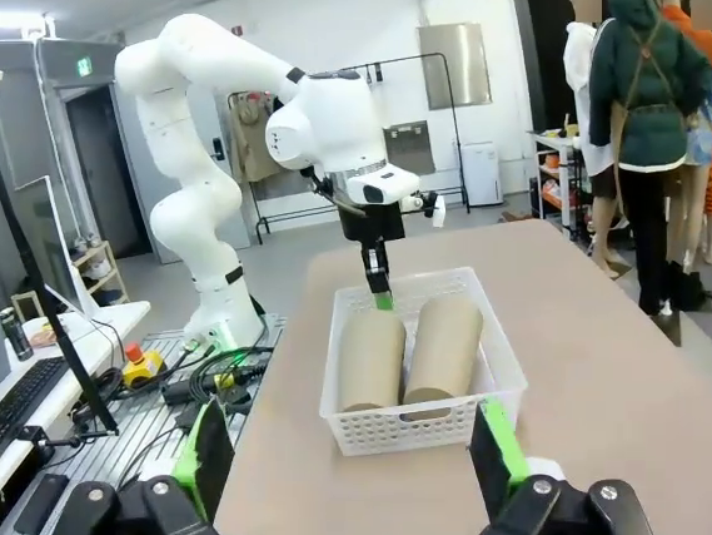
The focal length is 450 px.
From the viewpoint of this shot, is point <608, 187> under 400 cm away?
yes
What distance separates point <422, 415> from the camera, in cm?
around 43 cm
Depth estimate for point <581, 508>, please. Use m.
around 0.08 m
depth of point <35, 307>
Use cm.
around 251 cm
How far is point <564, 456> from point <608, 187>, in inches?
around 81 in
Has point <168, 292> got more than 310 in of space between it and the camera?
no
